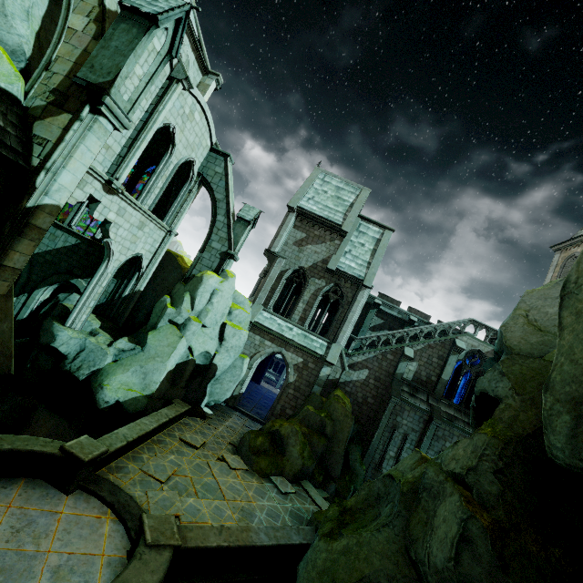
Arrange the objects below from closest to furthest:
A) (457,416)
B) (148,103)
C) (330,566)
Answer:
(330,566) < (148,103) < (457,416)

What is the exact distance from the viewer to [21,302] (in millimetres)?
18656

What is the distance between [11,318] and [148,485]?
6883 millimetres

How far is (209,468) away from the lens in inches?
492

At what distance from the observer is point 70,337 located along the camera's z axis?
48.3ft

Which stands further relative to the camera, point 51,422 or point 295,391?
point 295,391

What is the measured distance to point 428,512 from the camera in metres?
7.20

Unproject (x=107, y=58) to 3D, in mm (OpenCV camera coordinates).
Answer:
(-4365, -5508, 6898)

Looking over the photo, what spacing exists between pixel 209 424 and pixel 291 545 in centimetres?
872

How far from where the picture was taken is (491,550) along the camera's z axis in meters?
5.47

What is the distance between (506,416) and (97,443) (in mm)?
11770

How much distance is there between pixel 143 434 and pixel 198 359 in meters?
6.33

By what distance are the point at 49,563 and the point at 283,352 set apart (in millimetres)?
16176

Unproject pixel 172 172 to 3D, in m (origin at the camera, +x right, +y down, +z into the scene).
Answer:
(-6.98, -6.98, 17.12)

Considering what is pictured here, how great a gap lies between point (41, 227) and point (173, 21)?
6228mm

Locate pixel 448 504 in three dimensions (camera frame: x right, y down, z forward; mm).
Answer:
(3599, 4871, 6676)

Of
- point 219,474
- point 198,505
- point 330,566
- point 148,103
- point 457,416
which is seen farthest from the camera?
point 457,416

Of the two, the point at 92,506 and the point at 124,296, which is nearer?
the point at 92,506

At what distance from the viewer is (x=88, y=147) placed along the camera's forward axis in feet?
23.1

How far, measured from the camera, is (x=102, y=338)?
51.4 ft

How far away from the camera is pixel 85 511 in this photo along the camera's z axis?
25.8 feet

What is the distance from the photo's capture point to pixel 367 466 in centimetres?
2003

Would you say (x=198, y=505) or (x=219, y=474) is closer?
(x=198, y=505)
